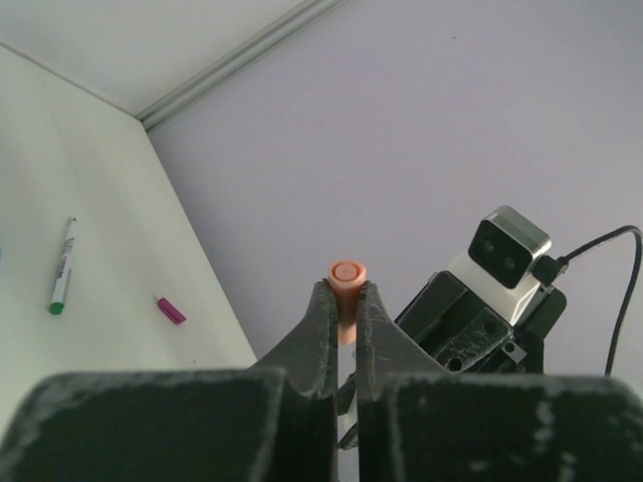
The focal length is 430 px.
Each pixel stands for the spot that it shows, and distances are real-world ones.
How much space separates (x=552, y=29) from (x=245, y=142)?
0.567 m

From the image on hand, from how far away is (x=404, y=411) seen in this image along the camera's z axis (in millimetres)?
33

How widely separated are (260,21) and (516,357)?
0.730 m

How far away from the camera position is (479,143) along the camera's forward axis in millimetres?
709

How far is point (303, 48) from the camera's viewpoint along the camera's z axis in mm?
803

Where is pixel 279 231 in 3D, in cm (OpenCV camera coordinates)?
(-7.3, -1.7, 78.3)

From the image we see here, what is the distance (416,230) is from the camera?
72.5 cm

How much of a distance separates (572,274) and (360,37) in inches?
21.56

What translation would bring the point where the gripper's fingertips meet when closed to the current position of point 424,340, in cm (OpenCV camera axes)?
(5.5, 4.4, 11.7)

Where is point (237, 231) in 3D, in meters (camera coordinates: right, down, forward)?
(-0.151, -0.017, 0.802)

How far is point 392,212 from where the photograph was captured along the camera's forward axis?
73.8 centimetres

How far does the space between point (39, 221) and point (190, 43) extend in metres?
0.434

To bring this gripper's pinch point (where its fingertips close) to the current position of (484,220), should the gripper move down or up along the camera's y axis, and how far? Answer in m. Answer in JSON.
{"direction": "up", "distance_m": 0.031}

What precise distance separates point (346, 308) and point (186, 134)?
803mm

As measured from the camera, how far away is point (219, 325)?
65.6 centimetres

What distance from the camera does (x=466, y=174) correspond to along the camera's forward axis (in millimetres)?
711

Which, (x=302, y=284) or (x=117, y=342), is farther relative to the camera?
(x=302, y=284)

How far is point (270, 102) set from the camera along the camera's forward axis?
810 mm

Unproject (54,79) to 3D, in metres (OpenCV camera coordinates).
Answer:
(-0.369, -0.224, 0.626)

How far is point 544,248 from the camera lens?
26.0 cm

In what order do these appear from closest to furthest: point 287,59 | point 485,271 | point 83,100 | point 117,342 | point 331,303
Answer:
point 331,303
point 485,271
point 117,342
point 83,100
point 287,59

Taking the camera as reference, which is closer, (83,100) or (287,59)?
(83,100)

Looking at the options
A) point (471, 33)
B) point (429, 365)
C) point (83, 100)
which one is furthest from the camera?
point (471, 33)

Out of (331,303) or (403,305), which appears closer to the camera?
(331,303)

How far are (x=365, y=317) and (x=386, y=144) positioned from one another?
67.5 cm

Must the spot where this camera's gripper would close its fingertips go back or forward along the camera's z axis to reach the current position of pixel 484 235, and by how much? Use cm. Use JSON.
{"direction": "forward", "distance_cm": 12.5}

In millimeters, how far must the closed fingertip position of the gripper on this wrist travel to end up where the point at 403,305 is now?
591
